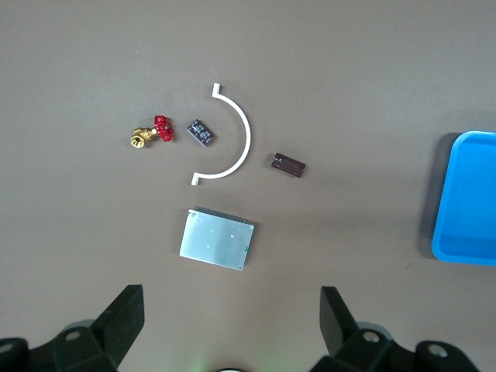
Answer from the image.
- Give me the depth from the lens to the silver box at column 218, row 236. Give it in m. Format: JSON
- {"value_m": 0.590}
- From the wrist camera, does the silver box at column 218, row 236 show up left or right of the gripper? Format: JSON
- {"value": "left"}
